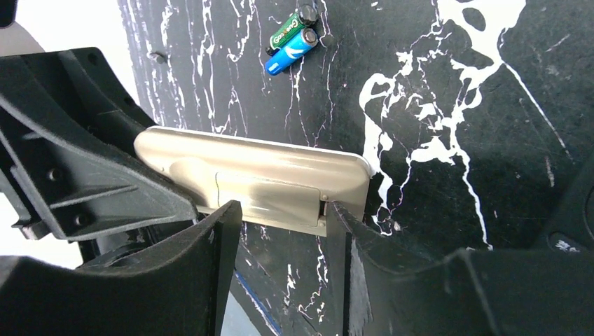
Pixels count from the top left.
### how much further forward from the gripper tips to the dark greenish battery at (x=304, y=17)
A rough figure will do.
~8 centimetres.

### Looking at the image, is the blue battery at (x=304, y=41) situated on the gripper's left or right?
Right.

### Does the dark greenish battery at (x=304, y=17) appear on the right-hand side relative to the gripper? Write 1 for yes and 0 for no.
1

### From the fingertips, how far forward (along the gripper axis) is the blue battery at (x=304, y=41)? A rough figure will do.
~7 centimetres.

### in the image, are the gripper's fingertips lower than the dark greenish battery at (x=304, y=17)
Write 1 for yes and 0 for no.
1.

